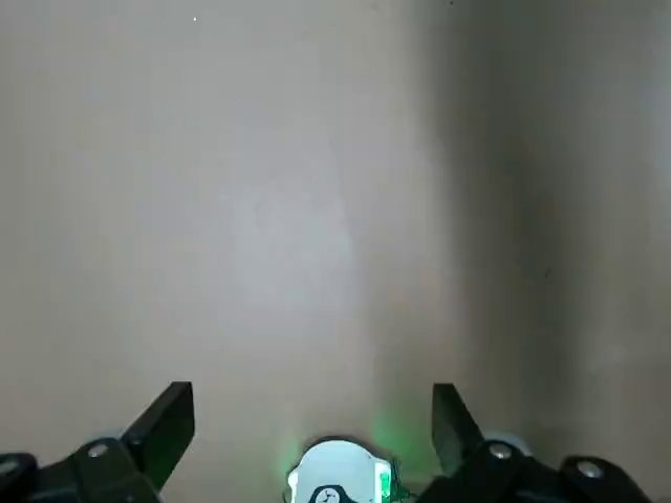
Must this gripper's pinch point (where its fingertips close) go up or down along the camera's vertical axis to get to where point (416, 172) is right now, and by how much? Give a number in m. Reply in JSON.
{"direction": "up", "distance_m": 0.171}

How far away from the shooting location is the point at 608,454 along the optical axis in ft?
2.274

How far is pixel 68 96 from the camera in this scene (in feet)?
1.885

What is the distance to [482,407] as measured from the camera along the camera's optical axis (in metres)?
0.682

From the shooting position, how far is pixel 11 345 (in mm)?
705

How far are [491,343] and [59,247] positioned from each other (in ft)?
2.318

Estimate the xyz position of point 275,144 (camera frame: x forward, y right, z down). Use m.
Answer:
(0.577, -0.088, -0.161)

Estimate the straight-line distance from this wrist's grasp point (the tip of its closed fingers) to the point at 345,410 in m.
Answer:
0.586

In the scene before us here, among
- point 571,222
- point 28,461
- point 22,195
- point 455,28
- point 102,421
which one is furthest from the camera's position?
point 102,421

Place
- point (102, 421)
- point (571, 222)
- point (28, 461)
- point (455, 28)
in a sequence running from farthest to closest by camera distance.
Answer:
point (102, 421) → point (571, 222) → point (455, 28) → point (28, 461)

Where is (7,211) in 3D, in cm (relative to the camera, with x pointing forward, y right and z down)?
(63.1, -51.6, -7.2)

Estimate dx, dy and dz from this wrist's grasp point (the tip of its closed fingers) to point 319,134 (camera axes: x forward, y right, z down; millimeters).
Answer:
(413, -17, -222)

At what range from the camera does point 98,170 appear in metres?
0.603

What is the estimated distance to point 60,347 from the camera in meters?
0.700

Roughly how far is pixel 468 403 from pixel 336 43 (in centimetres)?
59.3

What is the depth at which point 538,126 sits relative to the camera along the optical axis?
1.796 ft

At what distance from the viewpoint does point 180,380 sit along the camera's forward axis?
70.4 centimetres

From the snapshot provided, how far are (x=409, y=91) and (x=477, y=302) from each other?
0.327m

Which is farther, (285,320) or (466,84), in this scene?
(285,320)

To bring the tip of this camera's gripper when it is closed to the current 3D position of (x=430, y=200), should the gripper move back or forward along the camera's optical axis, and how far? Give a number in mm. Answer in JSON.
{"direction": "forward", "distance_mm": 430}

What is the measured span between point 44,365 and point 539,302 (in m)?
0.842

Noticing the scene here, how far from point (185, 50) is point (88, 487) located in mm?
591

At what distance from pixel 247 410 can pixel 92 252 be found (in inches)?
14.52

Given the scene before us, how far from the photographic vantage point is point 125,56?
554mm

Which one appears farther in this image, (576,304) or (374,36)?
(576,304)

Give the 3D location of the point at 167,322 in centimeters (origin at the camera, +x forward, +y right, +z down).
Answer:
(67.2, -28.2, 10.8)

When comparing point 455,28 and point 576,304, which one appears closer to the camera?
point 455,28
